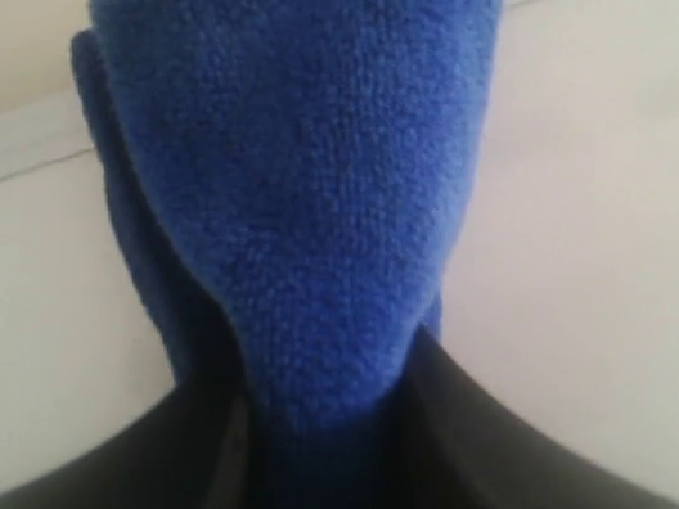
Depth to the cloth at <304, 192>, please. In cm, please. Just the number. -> 8.5
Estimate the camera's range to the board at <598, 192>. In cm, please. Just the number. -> 14.4
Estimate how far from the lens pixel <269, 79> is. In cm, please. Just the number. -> 8.3
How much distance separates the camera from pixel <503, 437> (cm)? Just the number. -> 7.7
